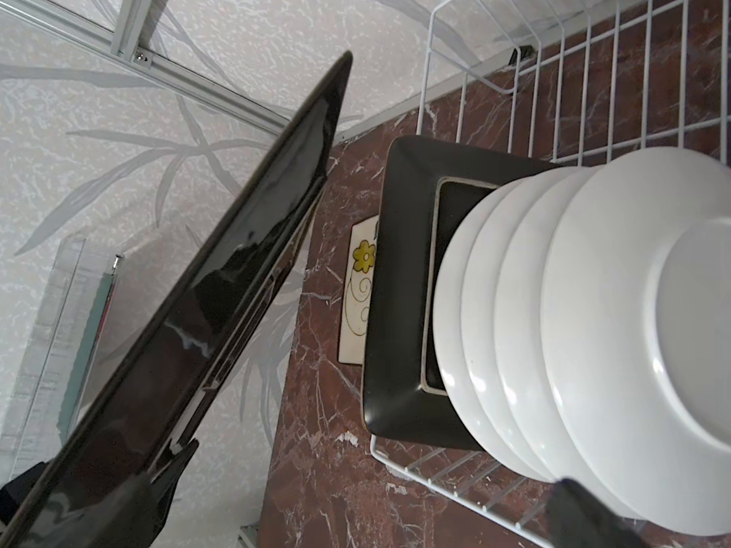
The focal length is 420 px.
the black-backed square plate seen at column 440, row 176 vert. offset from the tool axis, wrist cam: up 0.5 centimeters
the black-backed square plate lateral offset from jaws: right 7.0 centimeters
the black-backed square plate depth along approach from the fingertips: 22.1 centimeters
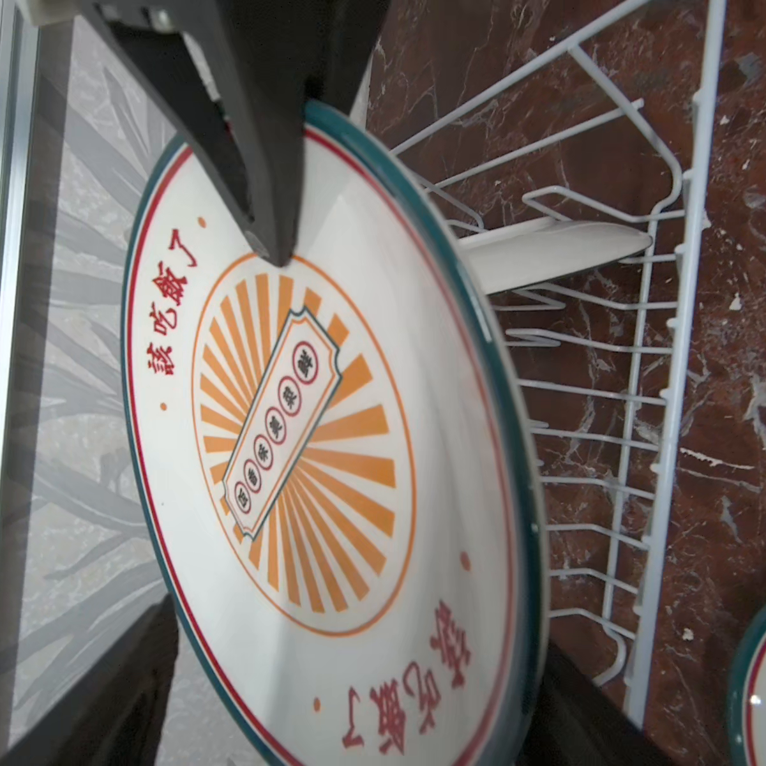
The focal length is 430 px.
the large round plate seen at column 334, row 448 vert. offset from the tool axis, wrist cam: up 1.4 centimeters
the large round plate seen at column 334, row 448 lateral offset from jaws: right 0.1 centimeters
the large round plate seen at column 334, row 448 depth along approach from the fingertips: 4.5 centimeters
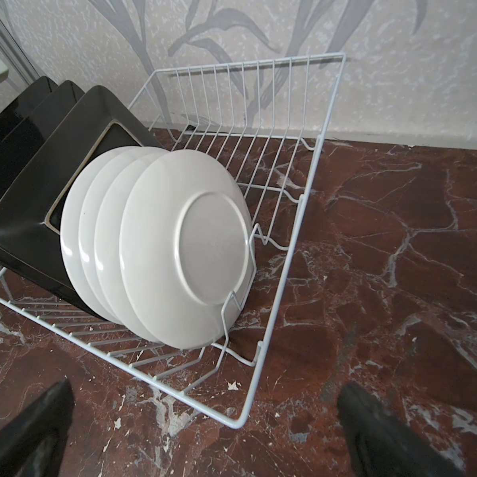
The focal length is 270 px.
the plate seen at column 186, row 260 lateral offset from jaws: left 1.2 centimeters
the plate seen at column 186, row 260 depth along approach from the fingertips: 15.7 centimeters
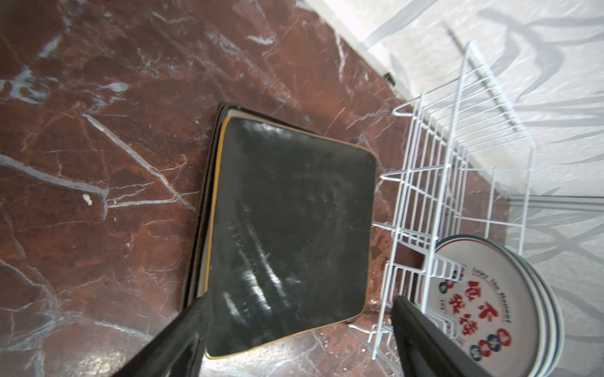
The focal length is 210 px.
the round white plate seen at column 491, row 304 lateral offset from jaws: right 27.0 centimeters
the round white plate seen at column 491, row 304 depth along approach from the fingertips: 13.2 centimeters
